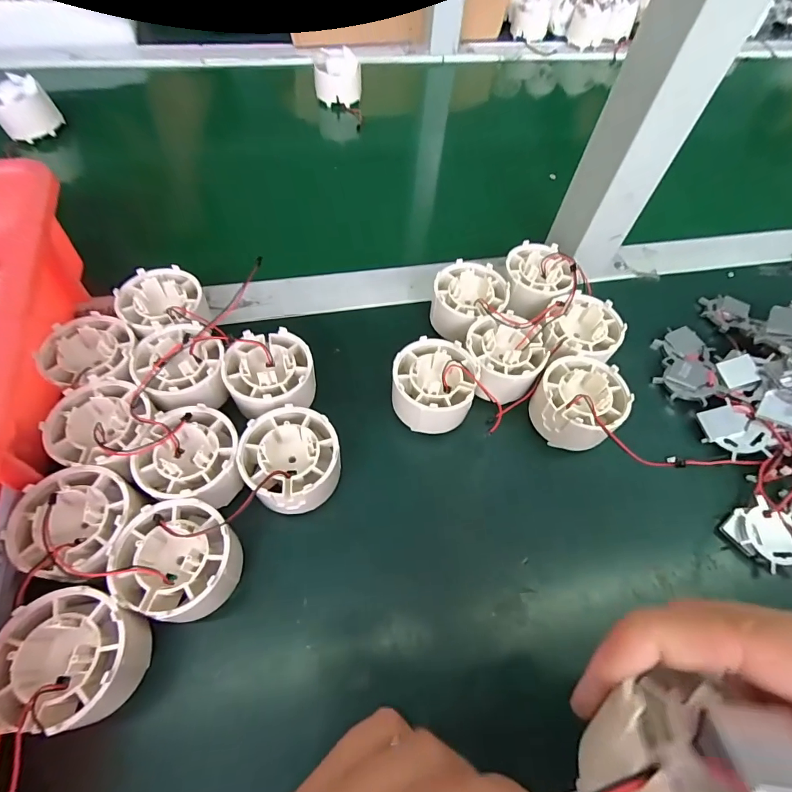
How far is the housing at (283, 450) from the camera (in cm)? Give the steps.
Opposite edges: (288, 405), (288, 515)
Physical size ~ 6.1 cm
Size in the image = 515 - 405 = 110 px
Focal length ~ 440 px
Distance from the camera = focal length * physical size / size in the image = 440 * 6.1 / 110 = 24.4 cm
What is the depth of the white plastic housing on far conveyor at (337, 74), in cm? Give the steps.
Opposite edges: (345, 46), (345, 108)
Physical size ~ 7.1 cm
Size in the image = 108 - 46 = 62 px
Distance from the camera = focal length * physical size / size in the image = 440 * 7.1 / 62 = 50.4 cm
